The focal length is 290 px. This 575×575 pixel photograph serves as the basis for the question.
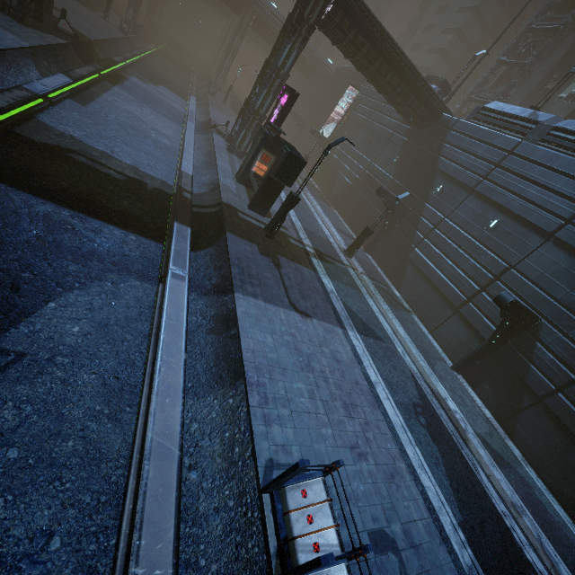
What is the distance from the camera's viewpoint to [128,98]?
21.0m

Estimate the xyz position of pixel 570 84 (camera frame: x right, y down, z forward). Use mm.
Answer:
(29517, -21190, 29938)

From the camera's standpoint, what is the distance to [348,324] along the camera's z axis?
12.7m

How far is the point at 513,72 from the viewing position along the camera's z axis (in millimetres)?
33812

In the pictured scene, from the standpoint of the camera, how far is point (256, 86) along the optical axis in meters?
21.2

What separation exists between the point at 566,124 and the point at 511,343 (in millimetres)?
13444

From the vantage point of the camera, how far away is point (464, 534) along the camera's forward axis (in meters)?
7.64

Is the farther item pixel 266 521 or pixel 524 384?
pixel 524 384

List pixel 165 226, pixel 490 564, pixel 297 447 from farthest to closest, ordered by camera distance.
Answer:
1. pixel 165 226
2. pixel 490 564
3. pixel 297 447

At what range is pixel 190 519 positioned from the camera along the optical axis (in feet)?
17.1

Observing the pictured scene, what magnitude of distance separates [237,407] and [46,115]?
15.2 m

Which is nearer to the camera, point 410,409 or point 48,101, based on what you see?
point 410,409

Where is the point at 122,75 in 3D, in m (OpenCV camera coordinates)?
(-14.07, -18.05, 24.53)

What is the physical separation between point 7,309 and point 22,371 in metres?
1.57

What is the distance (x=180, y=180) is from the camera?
1419 centimetres

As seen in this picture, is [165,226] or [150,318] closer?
[150,318]

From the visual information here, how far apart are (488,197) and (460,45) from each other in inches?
1815

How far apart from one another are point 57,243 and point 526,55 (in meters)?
49.4

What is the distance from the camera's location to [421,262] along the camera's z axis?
68.7 feet

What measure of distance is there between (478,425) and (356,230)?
19.4m

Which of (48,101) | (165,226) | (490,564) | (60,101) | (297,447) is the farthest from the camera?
(60,101)

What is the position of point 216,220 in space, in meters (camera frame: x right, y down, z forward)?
(-3.32, -3.11, 13.36)

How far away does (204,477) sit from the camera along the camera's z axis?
574 cm
